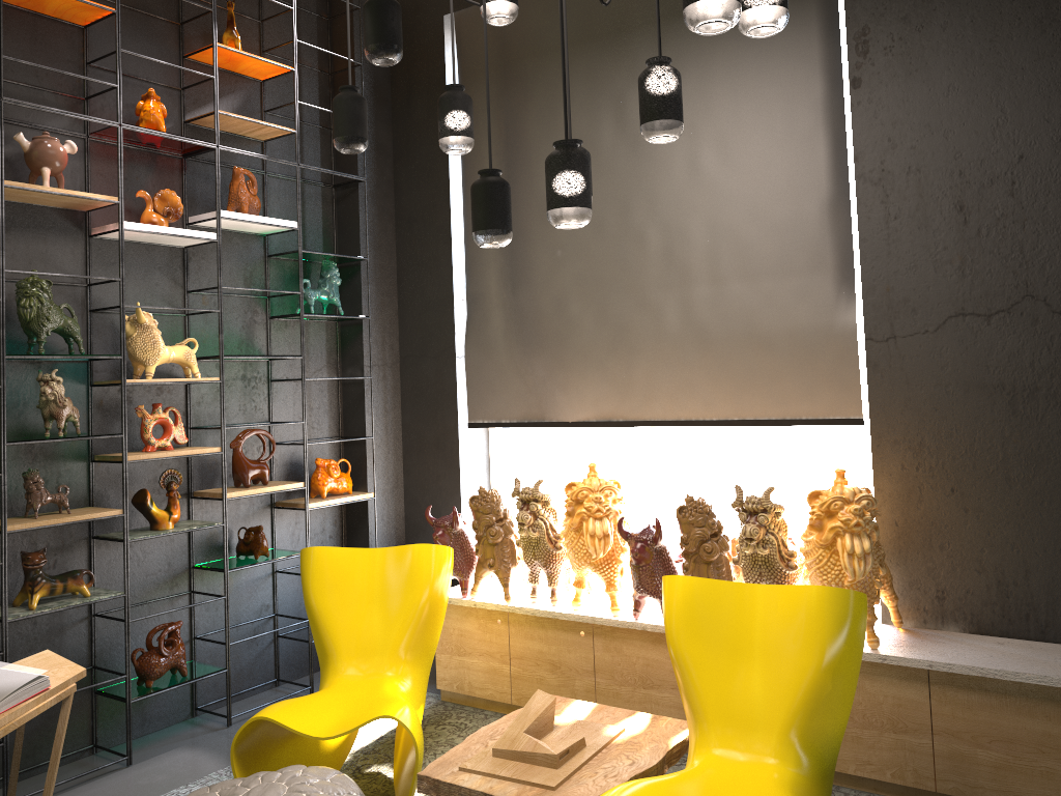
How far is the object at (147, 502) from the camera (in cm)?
418.2
